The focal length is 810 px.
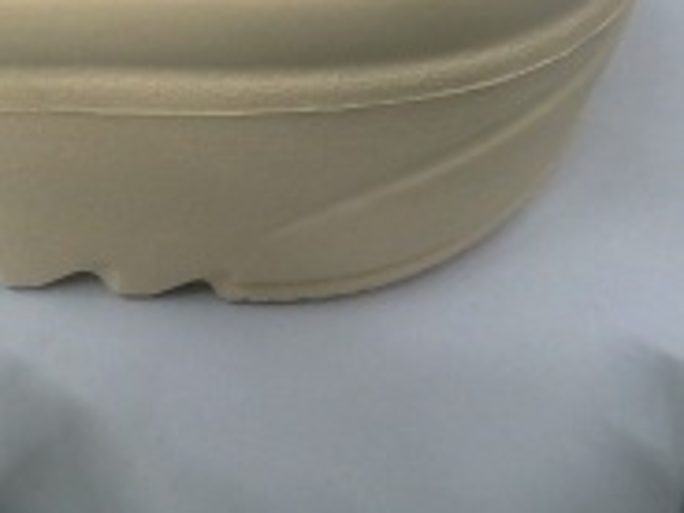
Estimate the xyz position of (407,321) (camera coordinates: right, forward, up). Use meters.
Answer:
(0.009, 0.120, -0.010)

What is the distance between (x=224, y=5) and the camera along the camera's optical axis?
80mm

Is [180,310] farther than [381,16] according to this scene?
Yes

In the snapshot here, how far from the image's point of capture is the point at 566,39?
0.316 feet

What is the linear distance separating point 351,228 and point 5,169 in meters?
0.045

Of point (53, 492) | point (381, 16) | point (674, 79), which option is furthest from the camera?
point (674, 79)

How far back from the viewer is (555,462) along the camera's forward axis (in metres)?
0.112

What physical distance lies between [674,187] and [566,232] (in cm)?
1.9

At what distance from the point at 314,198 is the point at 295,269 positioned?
0.014 meters

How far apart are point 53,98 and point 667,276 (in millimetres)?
91

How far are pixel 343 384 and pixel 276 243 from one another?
23mm

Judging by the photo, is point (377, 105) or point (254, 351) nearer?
point (377, 105)

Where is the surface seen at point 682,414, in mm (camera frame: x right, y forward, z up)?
(47, 116, -22)

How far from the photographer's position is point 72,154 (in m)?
0.096

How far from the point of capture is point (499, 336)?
12.0 cm

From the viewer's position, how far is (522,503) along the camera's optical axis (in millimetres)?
109

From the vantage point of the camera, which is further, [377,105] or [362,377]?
[362,377]

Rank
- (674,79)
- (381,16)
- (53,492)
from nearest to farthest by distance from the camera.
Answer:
(381,16), (53,492), (674,79)

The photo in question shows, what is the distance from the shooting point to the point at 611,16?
10.2cm

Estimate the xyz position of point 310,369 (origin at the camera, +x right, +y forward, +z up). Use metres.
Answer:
(-0.005, 0.116, -0.016)

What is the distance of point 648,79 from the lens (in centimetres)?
14.4

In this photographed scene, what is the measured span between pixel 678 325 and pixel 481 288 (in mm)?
28

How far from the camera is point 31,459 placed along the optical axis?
0.350ft
